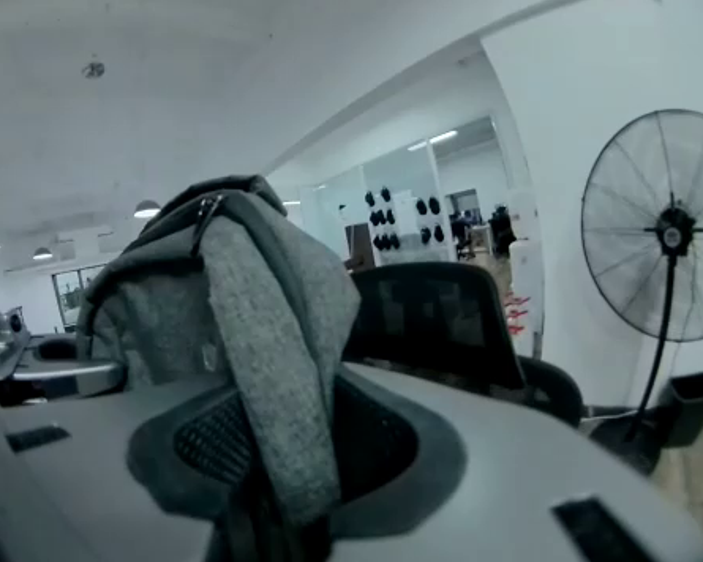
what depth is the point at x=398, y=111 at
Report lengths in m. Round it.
Approximately 3.1 meters.
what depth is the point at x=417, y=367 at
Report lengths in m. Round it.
Approximately 0.4 meters.
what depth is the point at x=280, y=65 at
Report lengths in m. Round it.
Approximately 1.7 meters.
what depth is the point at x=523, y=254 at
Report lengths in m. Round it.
Approximately 2.0 meters.
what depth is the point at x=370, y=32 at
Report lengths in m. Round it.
Approximately 1.1 meters.
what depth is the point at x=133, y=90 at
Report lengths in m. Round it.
Approximately 1.6 meters.
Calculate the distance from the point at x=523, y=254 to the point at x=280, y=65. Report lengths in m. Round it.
Approximately 2.9 meters.
